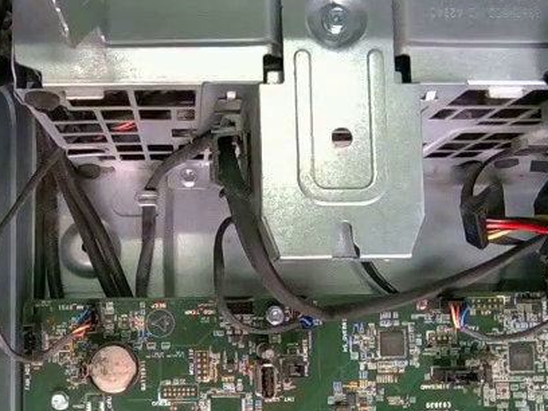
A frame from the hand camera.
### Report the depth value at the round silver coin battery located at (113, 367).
22.6 centimeters

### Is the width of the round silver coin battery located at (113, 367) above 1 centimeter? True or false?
True

